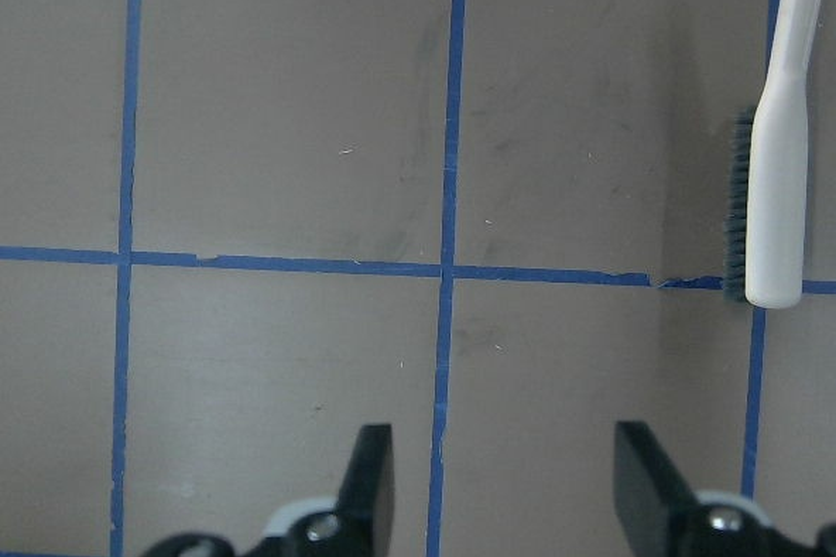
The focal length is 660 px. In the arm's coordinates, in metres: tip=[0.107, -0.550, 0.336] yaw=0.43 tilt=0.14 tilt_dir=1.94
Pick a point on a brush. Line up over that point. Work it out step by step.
Brush: pixel (767, 198)
Going straight down, the gripper lands at: (472, 313)
Error right in the image ≈ 0.196 m
Error up in the image ≈ 0.078 m
Image right, in the arm's axes = (cos(yaw), sin(yaw)) = (cos(0.43), sin(0.43)) = (0.909, 0.417)
Image up, in the arm's axes = (-sin(yaw), cos(yaw)) = (-0.417, 0.909)
Move = error right · image right + error up · image up = 0.196 · (0.909, 0.417) + 0.078 · (-0.417, 0.909) = (0.146, 0.153) m
Goal = tip + move = (0.107, -0.550) + (0.146, 0.153) = (0.253, -0.397) m
Length of the move = √(0.146² + 0.153²) = 0.211 m
Lined up before moving (within 0.02 m)? 0.211 ≥ 0.02, so no
